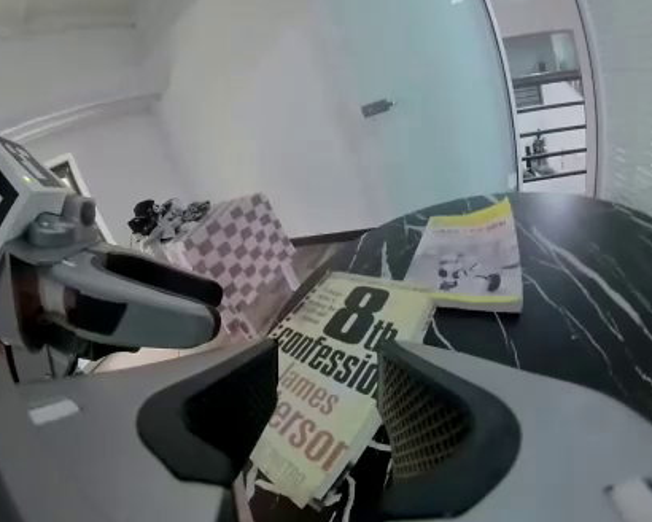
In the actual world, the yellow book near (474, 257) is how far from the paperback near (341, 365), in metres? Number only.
0.28
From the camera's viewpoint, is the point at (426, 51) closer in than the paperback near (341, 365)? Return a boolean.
False
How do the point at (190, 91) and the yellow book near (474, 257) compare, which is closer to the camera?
yellow book near (474, 257)
